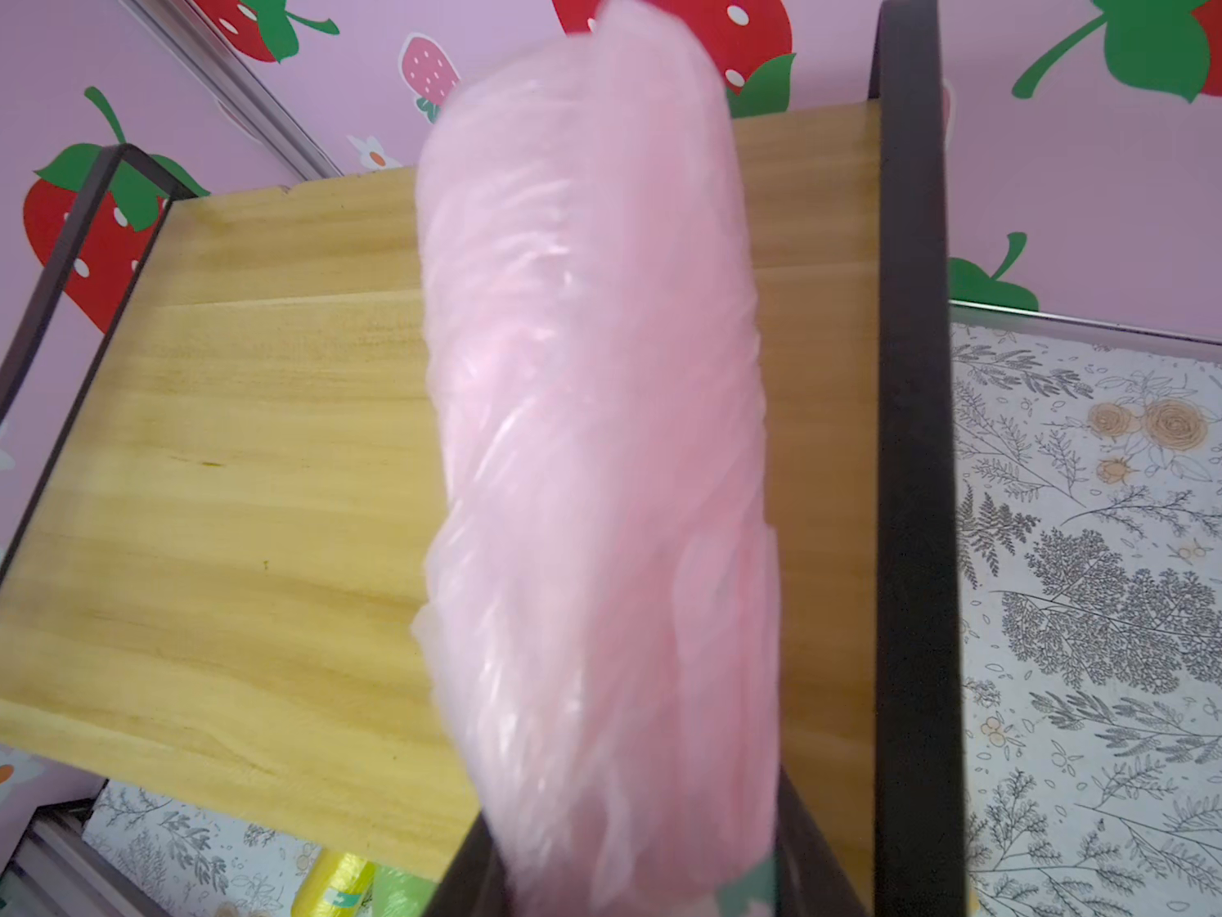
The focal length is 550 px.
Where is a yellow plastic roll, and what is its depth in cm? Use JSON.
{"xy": [334, 887], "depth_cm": 43.6}
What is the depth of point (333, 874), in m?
0.439
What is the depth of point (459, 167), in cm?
8.4
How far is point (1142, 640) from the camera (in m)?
0.387
